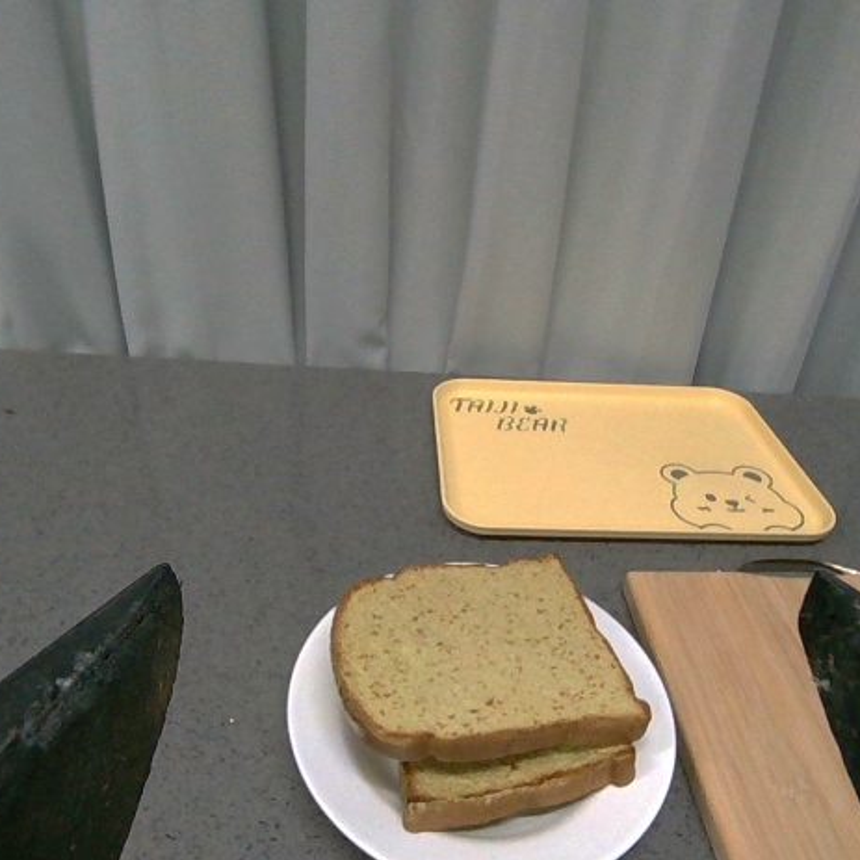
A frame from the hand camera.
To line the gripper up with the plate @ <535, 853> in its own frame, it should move 1.6 in to the right and 9.6 in down.
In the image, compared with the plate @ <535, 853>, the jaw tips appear higher.
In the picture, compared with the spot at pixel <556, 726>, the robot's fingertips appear higher.
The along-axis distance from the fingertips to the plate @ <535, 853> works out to 4.5 in.
